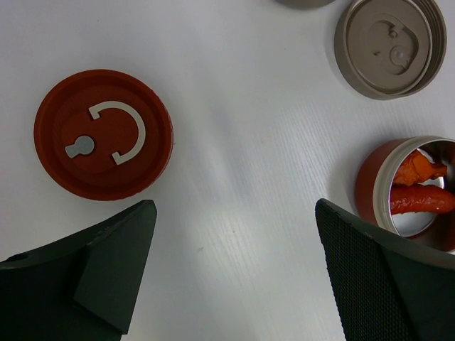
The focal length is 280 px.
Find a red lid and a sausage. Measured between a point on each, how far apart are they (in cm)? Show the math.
Red lid: at (103, 126), depth ≈ 24.2 cm
Sausage: at (416, 198), depth ≈ 26.9 cm
Gap in the image plane ≈ 30.1 cm
Depth gap = 26.9 − 24.2 = 2.7 cm
Straight-line distance = √(gap in the image plane² + depth gap²) = √(30.1² + 2.7²) = 30.2 cm
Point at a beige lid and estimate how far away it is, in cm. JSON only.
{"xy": [391, 42], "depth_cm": 29.1}
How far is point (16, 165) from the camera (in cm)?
24.7
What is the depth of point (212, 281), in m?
0.28
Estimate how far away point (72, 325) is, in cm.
7.8
